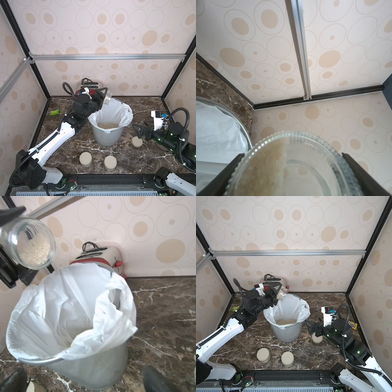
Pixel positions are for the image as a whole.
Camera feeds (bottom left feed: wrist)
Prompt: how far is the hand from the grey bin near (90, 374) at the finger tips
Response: about 224 mm

